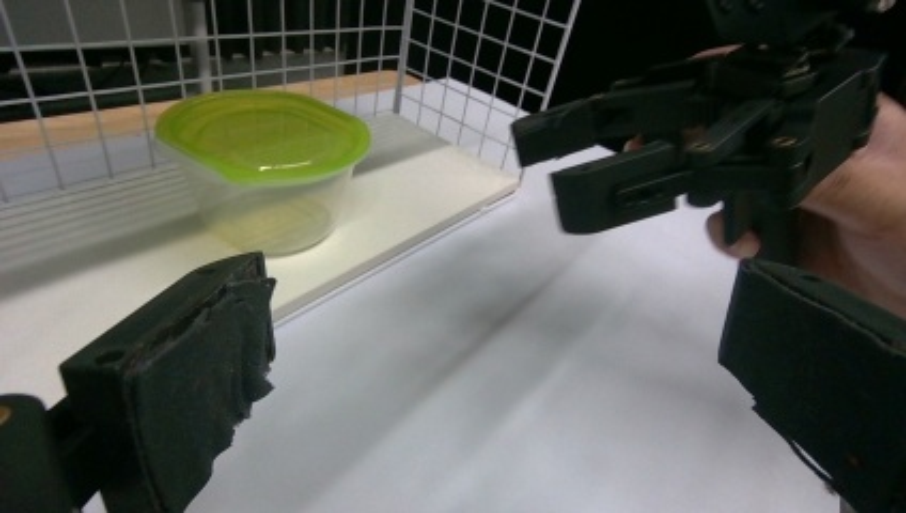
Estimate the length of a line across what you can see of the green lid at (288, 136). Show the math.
Actual size ~ 10.6 cm
Edge pixels: (157, 136), (368, 136)
Apparent size = 368 - 157 = 211 px
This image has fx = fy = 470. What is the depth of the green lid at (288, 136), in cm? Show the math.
Distance from the camera = focal length * actual size / apparent size = 470 * 10.6 / 211 = 23.6 cm
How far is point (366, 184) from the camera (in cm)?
34.7
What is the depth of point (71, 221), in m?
0.25
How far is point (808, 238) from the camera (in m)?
0.22
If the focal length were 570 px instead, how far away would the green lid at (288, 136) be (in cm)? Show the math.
Distance from the camera = focal length * actual size / apparent size = 570 * 10.6 / 211 = 28.6 cm
